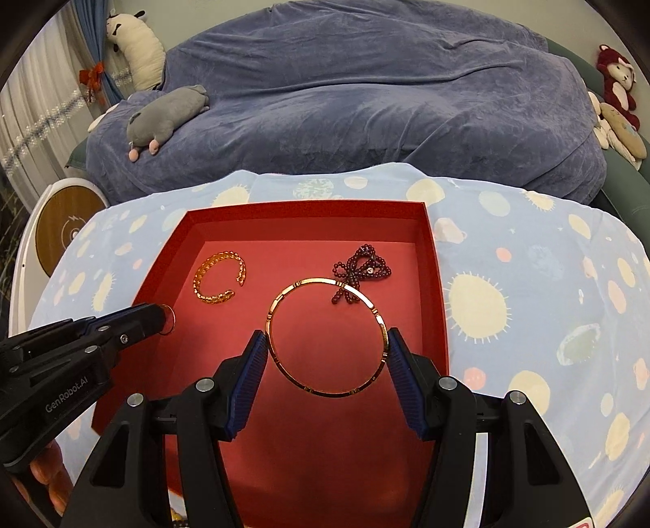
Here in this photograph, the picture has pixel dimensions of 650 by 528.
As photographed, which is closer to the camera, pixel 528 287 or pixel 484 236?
pixel 528 287

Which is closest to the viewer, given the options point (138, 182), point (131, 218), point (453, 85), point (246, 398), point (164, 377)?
point (246, 398)

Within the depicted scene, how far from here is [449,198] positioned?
0.260 metres

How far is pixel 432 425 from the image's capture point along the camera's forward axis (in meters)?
0.062

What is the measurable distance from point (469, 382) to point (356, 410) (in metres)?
0.085

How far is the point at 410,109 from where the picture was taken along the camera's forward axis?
1.939 ft

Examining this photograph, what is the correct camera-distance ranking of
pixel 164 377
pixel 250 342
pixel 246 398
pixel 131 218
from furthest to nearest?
pixel 131 218 → pixel 164 377 → pixel 250 342 → pixel 246 398

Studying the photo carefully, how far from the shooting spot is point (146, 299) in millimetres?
186

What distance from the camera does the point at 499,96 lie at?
0.594 meters

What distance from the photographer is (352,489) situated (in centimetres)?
11.8

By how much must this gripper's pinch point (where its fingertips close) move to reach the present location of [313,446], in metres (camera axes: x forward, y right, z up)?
(0.010, -0.010, -0.080)

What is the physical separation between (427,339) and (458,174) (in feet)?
2.233

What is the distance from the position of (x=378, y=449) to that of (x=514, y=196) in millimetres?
338

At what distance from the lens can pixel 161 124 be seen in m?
0.703

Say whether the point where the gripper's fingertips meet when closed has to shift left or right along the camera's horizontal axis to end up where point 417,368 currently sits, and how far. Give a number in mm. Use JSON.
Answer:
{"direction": "right", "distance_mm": 33}

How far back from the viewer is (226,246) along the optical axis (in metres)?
0.264

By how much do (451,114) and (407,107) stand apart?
5.46 inches

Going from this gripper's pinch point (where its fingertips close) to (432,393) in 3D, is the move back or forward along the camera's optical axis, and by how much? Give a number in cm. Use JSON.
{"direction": "back", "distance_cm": 5.6}

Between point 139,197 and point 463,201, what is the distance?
113.5cm

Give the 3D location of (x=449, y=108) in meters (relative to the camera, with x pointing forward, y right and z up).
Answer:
(0.599, 0.386, 0.518)

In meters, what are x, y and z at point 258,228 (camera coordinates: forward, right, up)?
(0.247, -0.069, 0.046)

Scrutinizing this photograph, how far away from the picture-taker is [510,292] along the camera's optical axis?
0.186m

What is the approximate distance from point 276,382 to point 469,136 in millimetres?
767

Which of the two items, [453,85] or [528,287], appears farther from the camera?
[453,85]

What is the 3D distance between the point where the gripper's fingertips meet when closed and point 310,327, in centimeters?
6.9

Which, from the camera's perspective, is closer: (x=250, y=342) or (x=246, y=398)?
(x=246, y=398)

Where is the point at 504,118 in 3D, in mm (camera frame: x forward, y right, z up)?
(539, 569, 496)
